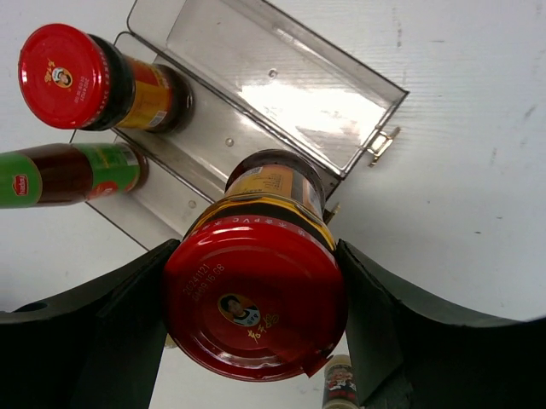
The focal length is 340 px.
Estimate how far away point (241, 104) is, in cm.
32.8
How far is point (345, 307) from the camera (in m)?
0.114
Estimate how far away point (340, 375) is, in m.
0.325
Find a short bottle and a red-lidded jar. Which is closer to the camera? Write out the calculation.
Short bottle: pixel (55, 174), depth ≈ 25.0 cm
Red-lidded jar: pixel (78, 84), depth ≈ 21.1 cm
Comparison: 21.1 < 25.0
Closer: red-lidded jar
